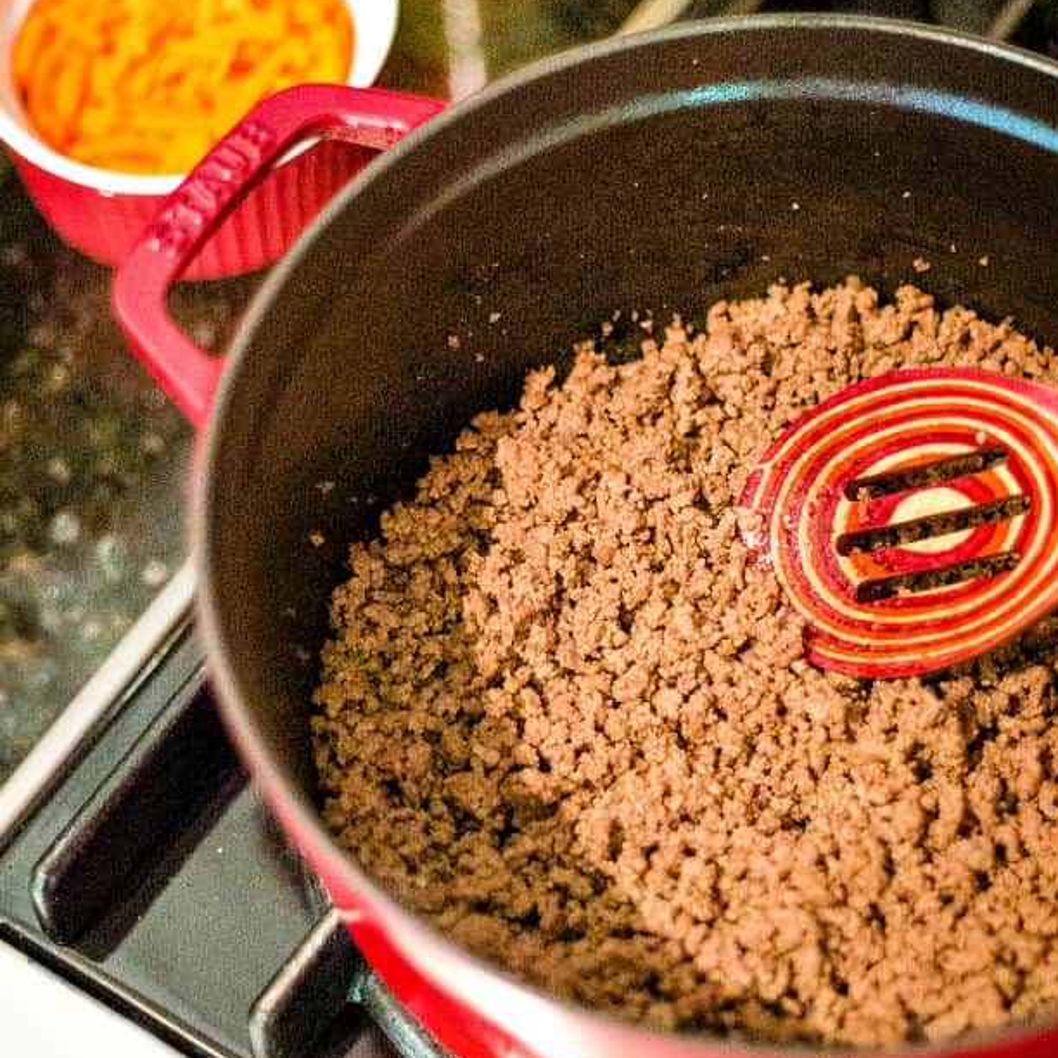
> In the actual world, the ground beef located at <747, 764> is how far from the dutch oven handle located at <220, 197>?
Roughly 20.3 cm.
